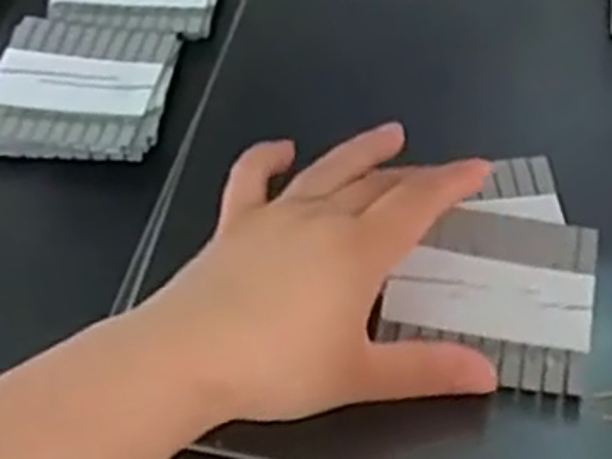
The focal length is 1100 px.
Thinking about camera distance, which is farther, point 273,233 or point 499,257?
point 499,257

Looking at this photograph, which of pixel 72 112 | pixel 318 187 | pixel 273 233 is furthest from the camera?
pixel 72 112

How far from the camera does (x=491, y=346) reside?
0.40 meters

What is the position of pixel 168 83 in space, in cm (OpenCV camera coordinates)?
(-6.2, -6.6, 49.6)

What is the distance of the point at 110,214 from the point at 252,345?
0.18 meters

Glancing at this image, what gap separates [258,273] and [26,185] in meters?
0.18

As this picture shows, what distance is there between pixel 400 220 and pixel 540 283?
0.215 ft

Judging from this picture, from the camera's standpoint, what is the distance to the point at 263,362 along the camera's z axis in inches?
14.08

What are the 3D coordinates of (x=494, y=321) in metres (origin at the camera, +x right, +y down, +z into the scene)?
(0.070, 0.034, 0.406)

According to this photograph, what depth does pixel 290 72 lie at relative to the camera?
586 mm

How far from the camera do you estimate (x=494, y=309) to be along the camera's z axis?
0.41m

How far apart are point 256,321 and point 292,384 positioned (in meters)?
0.02

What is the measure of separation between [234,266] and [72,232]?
0.17 meters

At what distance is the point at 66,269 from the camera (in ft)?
1.65

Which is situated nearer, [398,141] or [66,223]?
[398,141]

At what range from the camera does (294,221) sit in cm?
37.7

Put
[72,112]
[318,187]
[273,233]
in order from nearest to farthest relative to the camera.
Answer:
[273,233] → [318,187] → [72,112]

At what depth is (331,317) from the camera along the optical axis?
0.37m

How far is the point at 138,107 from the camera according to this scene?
48.0 centimetres

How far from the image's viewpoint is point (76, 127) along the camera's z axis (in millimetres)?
476

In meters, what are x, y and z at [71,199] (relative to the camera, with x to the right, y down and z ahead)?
(-0.108, -0.014, 0.505)

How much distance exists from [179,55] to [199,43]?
0.01 m

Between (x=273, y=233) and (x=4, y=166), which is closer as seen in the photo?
(x=273, y=233)
